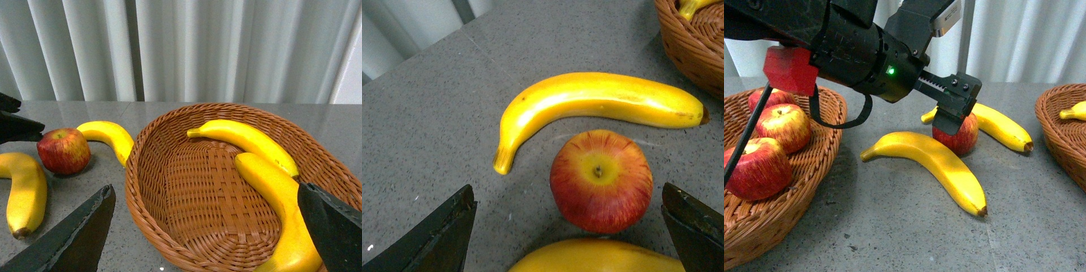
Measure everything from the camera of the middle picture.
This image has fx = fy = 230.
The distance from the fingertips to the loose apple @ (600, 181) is 4.5 centimetres.
